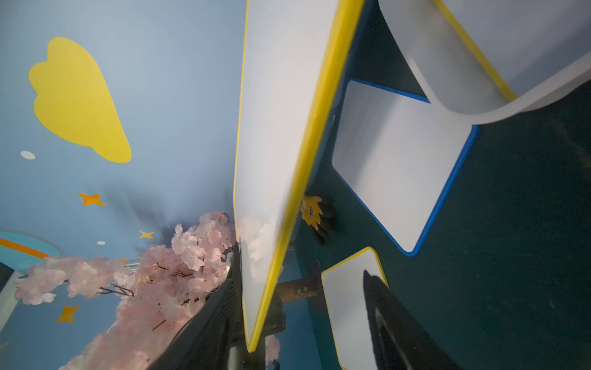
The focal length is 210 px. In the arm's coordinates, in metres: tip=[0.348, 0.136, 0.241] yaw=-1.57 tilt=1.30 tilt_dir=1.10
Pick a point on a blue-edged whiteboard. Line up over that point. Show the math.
Blue-edged whiteboard: at (401, 148)
Spot straight below the gripper: (579, 245)
Error right in the picture ≈ -0.176 m
Error up in the picture ≈ 0.089 m
Picture right, in the arm's axes = (cos(yaw), sin(yaw)) = (cos(-1.57), sin(-1.57)) = (0.001, -1.000)
Picture up, in the arm's axes = (-sin(yaw), cos(yaw)) = (1.000, 0.001)
Move = error right × picture right + error up × picture up = -0.176 × (0.001, -1.000) + 0.089 × (1.000, 0.001) = (0.089, 0.176) m
Target = tip + move = (0.348, 0.136) + (0.089, 0.176) = (0.437, 0.312) m
Distance to move = √(0.089² + 0.176²) = 0.197 m
Lined up before the move (within 0.02 m)? 0.197 ≥ 0.02, so no
